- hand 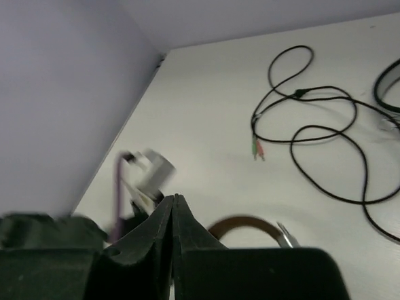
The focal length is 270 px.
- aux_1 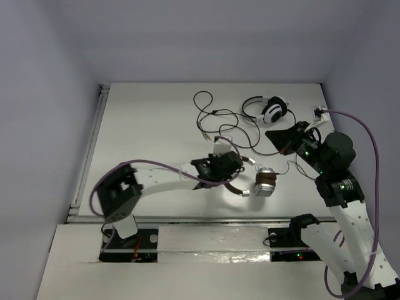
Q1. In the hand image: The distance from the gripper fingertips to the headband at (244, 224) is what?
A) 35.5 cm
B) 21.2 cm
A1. A

